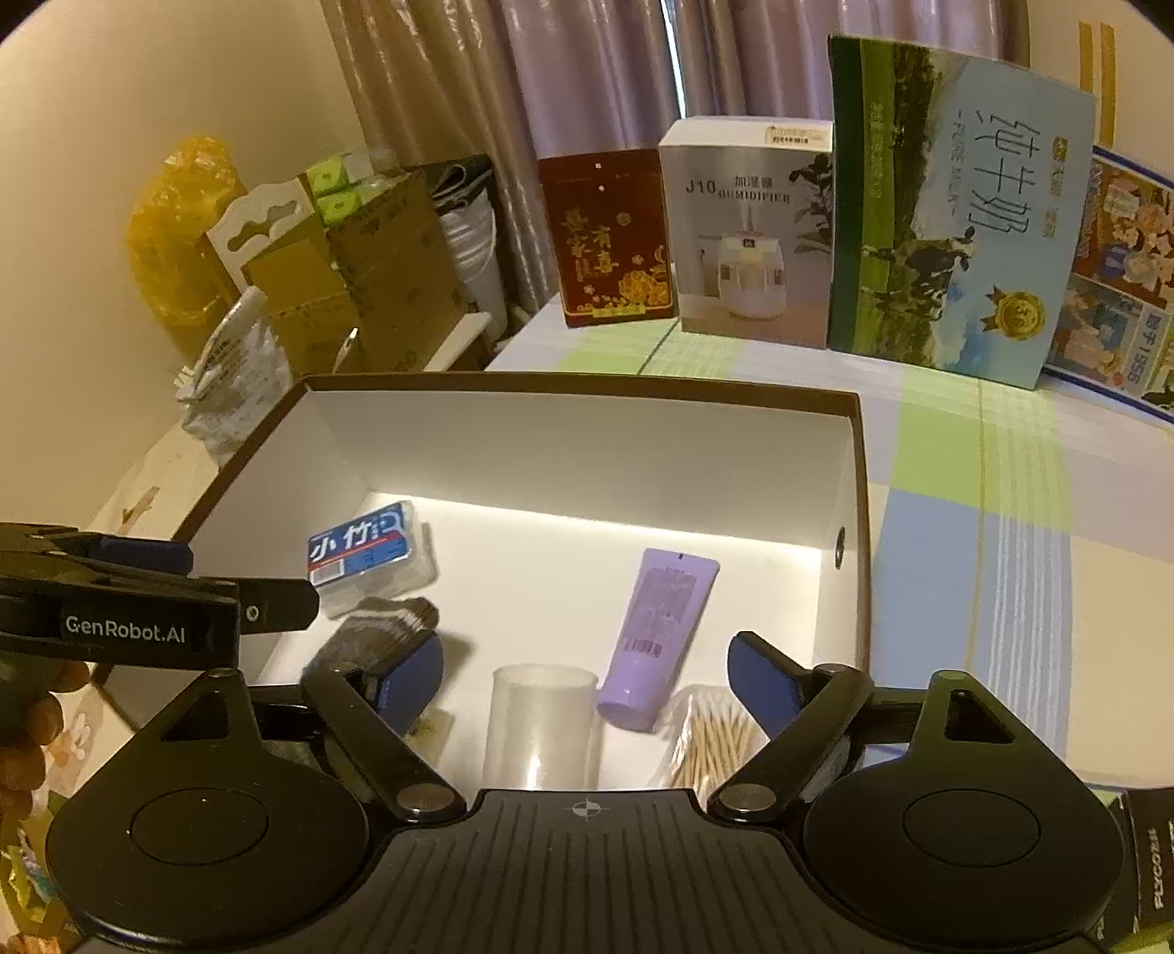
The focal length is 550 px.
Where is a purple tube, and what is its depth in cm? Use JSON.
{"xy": [674, 584], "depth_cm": 29.8}
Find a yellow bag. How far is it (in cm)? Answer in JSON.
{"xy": [185, 200], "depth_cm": 87.3}
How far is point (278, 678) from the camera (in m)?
0.313
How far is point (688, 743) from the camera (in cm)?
23.1
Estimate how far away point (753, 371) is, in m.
0.427
